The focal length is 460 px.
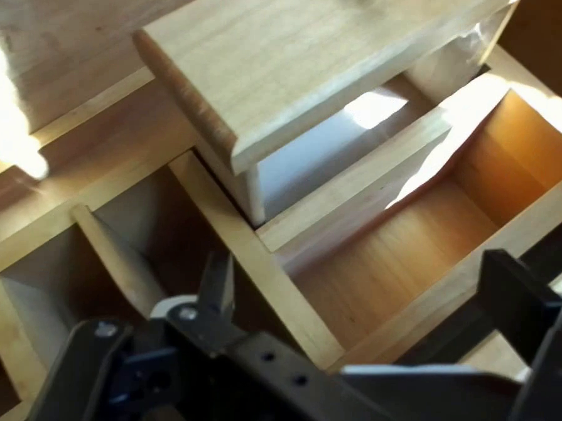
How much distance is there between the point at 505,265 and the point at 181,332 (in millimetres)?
100

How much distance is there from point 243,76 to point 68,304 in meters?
0.239

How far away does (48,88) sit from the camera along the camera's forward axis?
1.277ft

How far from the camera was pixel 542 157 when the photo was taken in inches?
12.41

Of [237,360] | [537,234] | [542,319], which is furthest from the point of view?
[537,234]

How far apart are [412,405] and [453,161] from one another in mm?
333

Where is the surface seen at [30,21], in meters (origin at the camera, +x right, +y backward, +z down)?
(-0.185, -0.337, -0.140)

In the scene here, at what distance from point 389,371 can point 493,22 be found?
0.804ft

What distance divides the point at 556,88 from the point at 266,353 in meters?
0.406

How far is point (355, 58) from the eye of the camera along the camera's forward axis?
20.0cm

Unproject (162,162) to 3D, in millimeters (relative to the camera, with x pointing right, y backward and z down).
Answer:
(-75, -289, -30)

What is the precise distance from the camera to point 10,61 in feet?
1.149

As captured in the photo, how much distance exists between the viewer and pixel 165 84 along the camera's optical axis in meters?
0.208

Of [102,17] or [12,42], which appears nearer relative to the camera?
[12,42]

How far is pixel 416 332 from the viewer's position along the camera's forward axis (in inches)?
9.17

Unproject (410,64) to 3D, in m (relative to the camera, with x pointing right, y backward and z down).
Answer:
(0.061, -0.220, -0.070)

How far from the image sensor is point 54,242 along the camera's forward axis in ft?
0.919

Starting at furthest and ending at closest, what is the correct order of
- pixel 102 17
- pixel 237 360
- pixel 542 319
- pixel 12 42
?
pixel 102 17
pixel 12 42
pixel 542 319
pixel 237 360

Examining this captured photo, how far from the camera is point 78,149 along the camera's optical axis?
1.451ft

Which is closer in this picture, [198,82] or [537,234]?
[198,82]

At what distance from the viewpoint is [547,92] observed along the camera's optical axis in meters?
0.299

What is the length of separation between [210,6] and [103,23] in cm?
20.9

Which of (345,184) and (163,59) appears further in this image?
(345,184)
